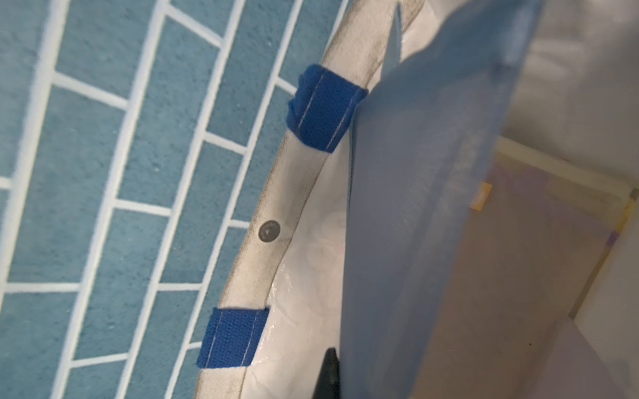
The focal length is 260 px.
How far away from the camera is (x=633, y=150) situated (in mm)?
146

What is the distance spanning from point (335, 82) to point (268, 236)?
86 mm

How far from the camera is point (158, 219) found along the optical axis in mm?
204

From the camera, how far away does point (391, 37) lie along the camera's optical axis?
0.126 m

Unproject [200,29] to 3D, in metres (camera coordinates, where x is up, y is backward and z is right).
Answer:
(0.107, -0.184, -0.079)

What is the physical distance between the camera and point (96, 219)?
0.597ft

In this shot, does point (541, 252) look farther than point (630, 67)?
Yes

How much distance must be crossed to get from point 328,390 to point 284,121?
8.12 inches

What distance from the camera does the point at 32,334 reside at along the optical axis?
0.181 meters

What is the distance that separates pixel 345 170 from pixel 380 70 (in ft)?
0.177

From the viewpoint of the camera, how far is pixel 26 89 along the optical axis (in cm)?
14.9

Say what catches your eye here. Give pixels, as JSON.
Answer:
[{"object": "translucent blue mesh pencil pouch", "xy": [433, 209]}]

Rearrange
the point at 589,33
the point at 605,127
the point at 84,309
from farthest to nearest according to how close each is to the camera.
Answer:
1. the point at 84,309
2. the point at 605,127
3. the point at 589,33

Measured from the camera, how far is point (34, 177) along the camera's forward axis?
0.160 metres

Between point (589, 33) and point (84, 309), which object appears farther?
point (84, 309)

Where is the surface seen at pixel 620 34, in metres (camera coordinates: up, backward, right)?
(0.060, -0.096, 0.117)

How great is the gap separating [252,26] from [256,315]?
0.638 ft

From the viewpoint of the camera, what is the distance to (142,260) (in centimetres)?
20.6
